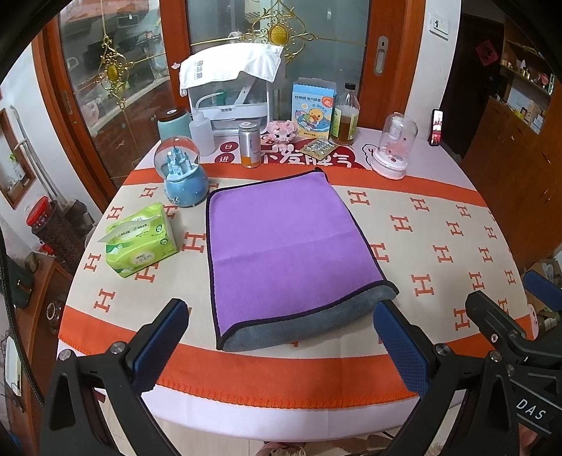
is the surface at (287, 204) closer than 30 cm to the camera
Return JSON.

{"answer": false}

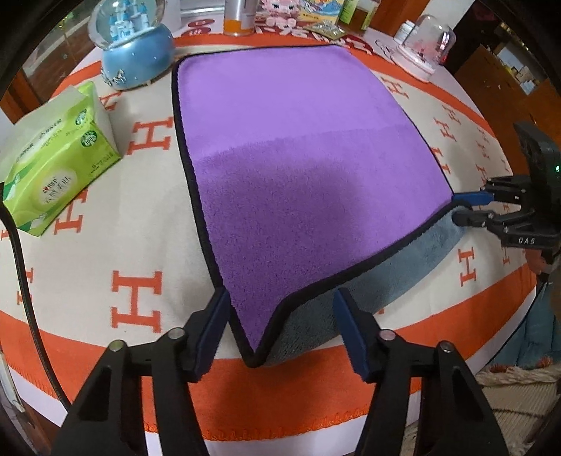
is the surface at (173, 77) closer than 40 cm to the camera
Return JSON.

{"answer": true}

